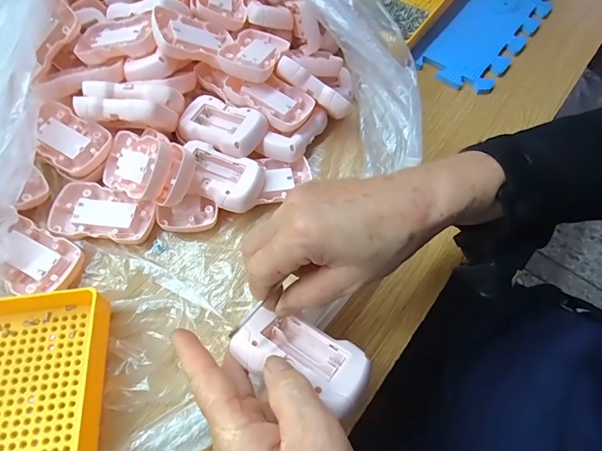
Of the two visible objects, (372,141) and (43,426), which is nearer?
(43,426)

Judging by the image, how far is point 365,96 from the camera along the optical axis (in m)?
0.380

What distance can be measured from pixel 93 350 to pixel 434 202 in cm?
26.8

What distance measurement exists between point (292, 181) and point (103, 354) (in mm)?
218

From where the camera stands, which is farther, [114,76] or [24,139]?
[114,76]

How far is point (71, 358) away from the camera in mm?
274

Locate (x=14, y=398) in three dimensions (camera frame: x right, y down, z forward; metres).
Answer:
(-0.204, 0.123, 0.259)

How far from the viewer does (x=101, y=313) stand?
0.288 m

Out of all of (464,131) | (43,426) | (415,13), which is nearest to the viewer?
(43,426)

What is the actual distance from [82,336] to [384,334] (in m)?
0.240

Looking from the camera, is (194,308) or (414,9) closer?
(194,308)

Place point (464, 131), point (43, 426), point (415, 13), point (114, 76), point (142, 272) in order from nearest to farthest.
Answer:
point (43, 426), point (142, 272), point (114, 76), point (464, 131), point (415, 13)

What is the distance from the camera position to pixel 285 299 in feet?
0.762

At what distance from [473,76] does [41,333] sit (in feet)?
1.757

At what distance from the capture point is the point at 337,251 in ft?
0.652

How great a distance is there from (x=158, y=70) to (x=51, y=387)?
0.298 m

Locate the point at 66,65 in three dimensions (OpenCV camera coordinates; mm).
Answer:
(-263, -180, 409)

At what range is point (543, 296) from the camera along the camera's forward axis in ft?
1.345

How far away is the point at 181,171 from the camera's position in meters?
0.314

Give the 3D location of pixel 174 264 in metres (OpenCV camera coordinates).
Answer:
(-0.113, 0.035, 0.325)

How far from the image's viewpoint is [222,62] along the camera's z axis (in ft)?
1.167

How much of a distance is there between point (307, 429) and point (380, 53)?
302 mm

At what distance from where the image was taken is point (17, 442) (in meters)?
0.246
